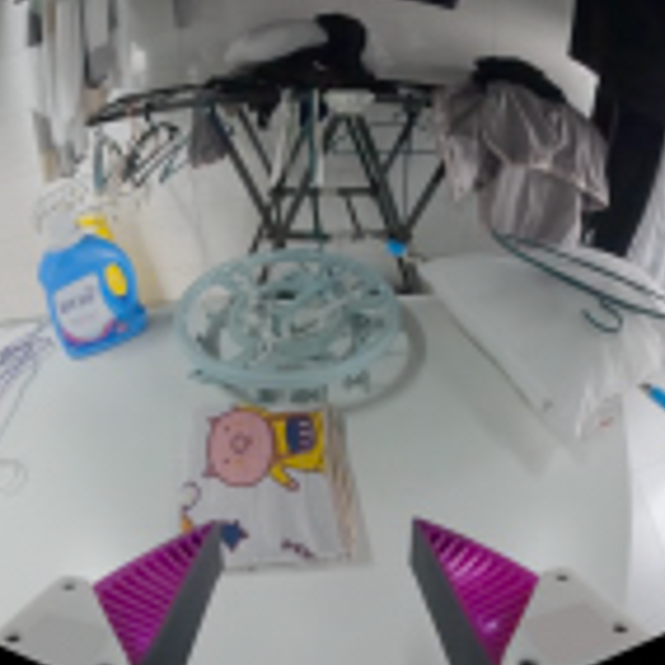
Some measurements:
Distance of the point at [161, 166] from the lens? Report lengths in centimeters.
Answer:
97.8 centimeters
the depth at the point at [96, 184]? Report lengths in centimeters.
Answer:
84.4 centimeters
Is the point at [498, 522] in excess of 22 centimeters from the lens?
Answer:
Yes
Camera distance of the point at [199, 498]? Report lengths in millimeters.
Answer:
393 millimeters
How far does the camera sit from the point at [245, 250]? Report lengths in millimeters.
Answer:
1786 millimeters
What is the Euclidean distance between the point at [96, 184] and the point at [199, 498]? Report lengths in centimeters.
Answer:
83.7 centimeters
